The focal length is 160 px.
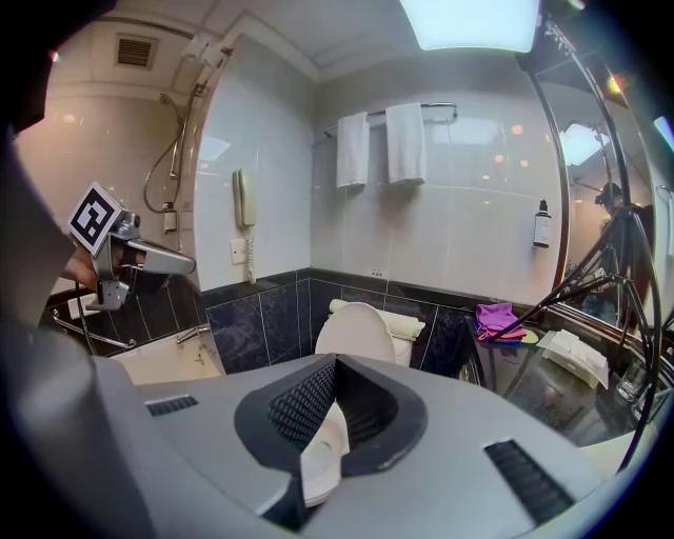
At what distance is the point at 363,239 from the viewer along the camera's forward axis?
71.4 centimetres

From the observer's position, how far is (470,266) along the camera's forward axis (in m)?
0.501

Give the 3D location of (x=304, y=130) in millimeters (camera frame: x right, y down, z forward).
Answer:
(-182, -783, 676)

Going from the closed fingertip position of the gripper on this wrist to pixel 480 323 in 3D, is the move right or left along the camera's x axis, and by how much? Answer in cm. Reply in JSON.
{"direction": "right", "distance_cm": 49.4}

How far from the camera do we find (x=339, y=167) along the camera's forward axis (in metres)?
0.612

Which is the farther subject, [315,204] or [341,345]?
[315,204]

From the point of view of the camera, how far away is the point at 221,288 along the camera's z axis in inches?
20.02

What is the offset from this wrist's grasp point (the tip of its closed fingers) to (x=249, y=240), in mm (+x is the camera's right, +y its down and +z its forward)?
(-329, -181, 438)

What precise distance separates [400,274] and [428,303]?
17.1cm

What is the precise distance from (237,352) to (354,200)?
86.5 centimetres

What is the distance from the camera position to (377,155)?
59.7 centimetres

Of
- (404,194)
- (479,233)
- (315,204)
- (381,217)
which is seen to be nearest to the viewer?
(479,233)

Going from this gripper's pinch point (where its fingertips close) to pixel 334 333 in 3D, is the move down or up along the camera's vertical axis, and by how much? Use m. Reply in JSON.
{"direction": "down", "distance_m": 0.189}

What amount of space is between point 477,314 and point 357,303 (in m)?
0.464

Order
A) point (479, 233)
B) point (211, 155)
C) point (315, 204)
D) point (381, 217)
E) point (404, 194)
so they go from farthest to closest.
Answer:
point (315, 204), point (381, 217), point (404, 194), point (479, 233), point (211, 155)

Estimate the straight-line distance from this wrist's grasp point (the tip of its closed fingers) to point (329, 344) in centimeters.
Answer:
58.8

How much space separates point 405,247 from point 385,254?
0.090 m

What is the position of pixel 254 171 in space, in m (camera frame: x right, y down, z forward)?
(-0.338, -0.415, 0.528)

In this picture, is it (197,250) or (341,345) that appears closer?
(197,250)

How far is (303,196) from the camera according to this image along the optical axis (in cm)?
78.4

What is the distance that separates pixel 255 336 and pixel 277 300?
0.659 ft

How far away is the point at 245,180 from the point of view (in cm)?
46.0

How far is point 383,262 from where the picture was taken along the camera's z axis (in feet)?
2.249

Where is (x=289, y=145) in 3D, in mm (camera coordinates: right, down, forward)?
(-240, -625, 629)

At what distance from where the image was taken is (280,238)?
28.16 inches

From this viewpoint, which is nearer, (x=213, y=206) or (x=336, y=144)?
(x=213, y=206)

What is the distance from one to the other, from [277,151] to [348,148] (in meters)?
0.318
